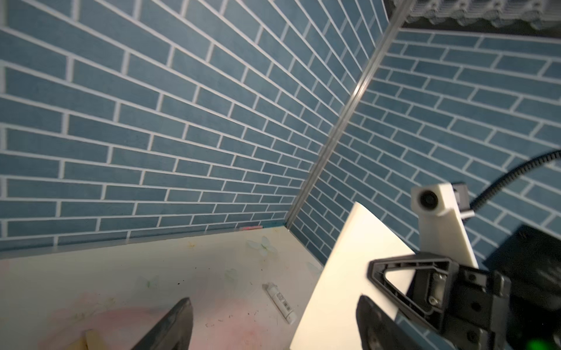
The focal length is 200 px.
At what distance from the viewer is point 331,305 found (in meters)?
0.179

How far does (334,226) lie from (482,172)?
46.6cm

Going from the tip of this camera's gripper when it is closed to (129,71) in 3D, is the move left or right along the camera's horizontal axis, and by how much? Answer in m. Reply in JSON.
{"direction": "left", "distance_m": 0.251}

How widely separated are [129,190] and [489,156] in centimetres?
92.8

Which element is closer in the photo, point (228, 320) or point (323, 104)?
point (228, 320)

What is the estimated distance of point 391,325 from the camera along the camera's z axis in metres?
0.071

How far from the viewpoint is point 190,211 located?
583 millimetres

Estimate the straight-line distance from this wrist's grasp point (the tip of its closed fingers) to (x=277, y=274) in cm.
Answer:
56.0

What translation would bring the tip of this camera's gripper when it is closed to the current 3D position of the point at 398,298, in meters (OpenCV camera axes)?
(0.119, 0.043, 0.090)

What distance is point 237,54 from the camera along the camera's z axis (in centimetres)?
43.6

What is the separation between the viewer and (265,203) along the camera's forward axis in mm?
802

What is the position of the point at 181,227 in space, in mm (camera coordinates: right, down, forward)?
(-277, 103, 596)

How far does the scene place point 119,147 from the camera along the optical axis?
0.393 metres

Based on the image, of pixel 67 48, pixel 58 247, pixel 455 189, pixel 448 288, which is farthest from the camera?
pixel 58 247

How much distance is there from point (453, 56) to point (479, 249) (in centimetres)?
53.4

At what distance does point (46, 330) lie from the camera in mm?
289

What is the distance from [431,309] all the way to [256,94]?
0.512 m

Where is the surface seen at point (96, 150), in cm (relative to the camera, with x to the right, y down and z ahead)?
(-33.4, -7.5, 37.3)

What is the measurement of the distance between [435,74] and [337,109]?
0.992ft

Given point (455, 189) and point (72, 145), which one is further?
point (72, 145)

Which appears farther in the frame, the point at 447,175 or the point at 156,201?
the point at 447,175

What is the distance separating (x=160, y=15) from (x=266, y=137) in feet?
1.149

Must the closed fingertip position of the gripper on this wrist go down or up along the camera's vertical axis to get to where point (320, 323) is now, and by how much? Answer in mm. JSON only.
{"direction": "down", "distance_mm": 60}

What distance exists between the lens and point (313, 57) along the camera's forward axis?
569 millimetres

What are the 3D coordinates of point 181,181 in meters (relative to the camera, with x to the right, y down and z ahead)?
(-0.240, -0.023, 0.517)

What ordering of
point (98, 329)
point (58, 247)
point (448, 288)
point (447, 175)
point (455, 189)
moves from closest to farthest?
point (448, 288), point (455, 189), point (98, 329), point (58, 247), point (447, 175)

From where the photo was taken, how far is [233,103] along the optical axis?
1.606ft
